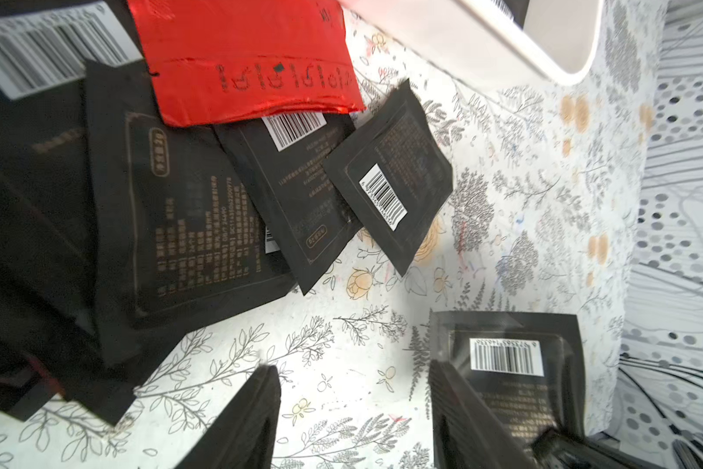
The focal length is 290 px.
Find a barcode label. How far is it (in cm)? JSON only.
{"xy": [32, 49], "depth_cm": 7.3}
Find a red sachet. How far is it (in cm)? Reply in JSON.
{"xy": [244, 46], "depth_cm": 10.7}
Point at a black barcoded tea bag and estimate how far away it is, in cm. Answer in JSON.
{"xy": [389, 169], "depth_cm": 17.4}
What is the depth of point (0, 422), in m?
0.099
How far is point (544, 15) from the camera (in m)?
0.221
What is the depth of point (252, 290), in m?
0.121
